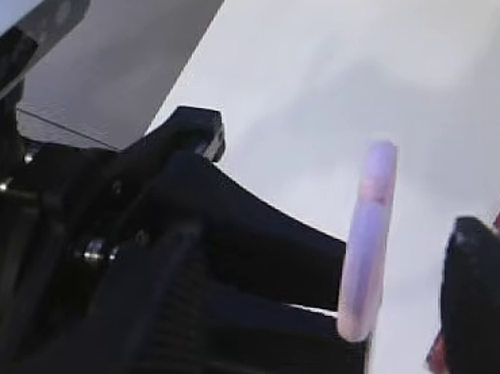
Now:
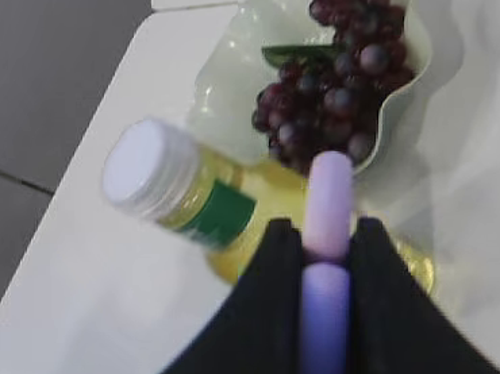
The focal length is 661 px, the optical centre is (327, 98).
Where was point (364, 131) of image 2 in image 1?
out of view
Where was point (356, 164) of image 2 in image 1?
out of view
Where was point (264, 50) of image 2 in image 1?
out of view
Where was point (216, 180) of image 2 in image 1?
out of view
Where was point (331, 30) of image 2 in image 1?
out of view
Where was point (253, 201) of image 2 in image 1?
out of view
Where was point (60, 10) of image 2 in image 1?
out of view
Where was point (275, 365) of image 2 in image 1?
on the gripper
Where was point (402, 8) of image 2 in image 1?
out of view
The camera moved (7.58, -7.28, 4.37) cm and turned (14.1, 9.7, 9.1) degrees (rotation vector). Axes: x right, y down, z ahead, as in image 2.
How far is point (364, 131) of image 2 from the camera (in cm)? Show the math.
Same point in image 1: out of view, so can't triangulate
Depth ~ 43.4 cm
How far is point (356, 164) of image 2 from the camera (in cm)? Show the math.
Same point in image 1: out of view, so can't triangulate
Depth ~ 43.8 cm
